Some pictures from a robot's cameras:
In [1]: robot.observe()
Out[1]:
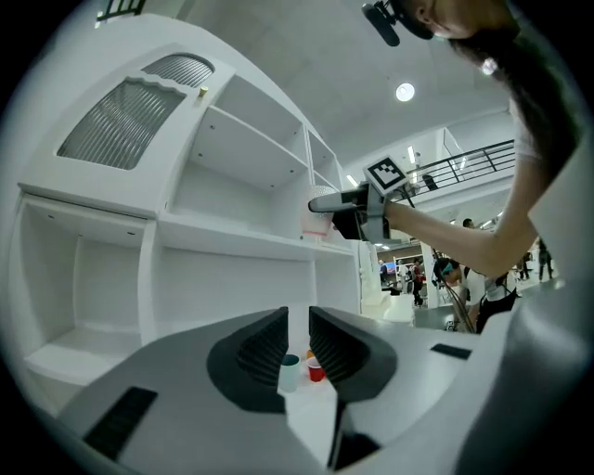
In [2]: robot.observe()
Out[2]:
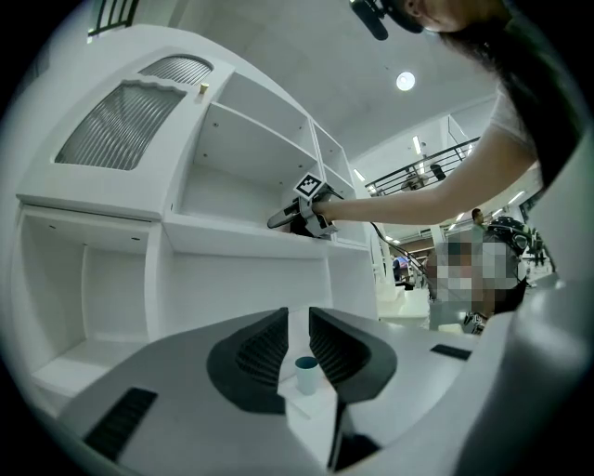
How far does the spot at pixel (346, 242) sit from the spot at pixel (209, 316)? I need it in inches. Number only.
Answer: 19.4
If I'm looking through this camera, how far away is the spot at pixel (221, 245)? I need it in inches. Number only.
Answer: 11.5
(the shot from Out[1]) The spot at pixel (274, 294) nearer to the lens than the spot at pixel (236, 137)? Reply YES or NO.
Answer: NO.
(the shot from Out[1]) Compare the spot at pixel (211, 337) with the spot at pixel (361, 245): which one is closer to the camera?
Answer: spot at pixel (211, 337)
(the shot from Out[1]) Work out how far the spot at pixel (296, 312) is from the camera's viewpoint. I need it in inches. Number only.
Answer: 24.4
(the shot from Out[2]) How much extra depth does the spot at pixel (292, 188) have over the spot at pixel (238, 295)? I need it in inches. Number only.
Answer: 6.1
